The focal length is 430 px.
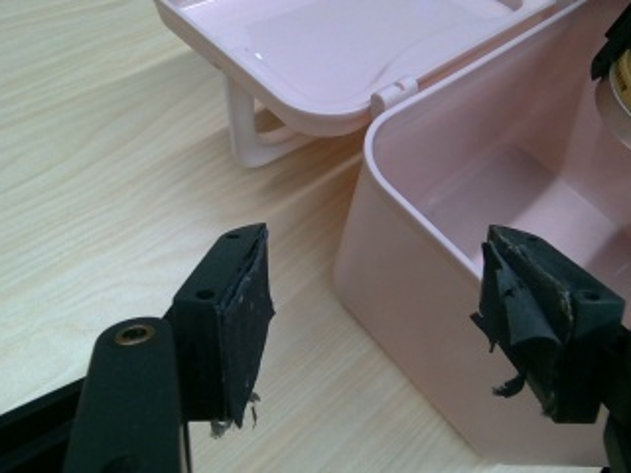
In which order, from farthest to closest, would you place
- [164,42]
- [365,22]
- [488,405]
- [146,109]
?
[164,42] → [146,109] → [365,22] → [488,405]

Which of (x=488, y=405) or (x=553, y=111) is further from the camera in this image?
(x=553, y=111)

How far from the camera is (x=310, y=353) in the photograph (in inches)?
9.65

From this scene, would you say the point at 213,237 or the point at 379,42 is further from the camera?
the point at 213,237

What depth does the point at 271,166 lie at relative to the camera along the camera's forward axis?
12.04 inches

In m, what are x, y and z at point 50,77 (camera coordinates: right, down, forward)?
(-0.194, -0.116, 0.324)

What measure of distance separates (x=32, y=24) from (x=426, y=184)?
33.1 cm

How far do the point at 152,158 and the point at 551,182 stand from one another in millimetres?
297

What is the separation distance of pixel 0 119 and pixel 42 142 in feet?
0.117

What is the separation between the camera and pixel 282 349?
24.5cm

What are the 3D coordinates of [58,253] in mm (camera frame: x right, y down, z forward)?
(-151, 10, 260)

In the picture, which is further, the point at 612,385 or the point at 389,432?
the point at 389,432

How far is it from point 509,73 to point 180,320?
0.733 ft

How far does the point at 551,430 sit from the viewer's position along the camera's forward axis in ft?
0.506

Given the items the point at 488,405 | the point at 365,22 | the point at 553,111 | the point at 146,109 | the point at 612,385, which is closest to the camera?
the point at 612,385

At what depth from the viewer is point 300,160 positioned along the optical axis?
12.24 inches

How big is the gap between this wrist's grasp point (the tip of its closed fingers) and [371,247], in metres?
0.074

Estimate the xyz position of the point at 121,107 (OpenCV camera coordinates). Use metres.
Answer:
(-0.140, -0.093, 0.317)

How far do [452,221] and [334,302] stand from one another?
10.5cm

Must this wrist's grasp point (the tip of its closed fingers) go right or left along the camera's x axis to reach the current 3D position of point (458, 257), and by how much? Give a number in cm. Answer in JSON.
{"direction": "right", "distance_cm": 3.1}

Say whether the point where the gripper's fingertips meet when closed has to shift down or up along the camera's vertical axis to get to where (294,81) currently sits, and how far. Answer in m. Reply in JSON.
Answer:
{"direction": "up", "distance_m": 0.085}

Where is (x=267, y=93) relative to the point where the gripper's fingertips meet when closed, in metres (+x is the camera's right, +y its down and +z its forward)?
(-0.037, -0.068, 0.070)

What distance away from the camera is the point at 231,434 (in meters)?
0.222

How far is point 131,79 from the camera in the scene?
13.05 inches

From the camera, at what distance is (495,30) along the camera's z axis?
0.731 feet

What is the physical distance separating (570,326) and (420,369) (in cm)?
16.1

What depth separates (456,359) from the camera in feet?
0.596
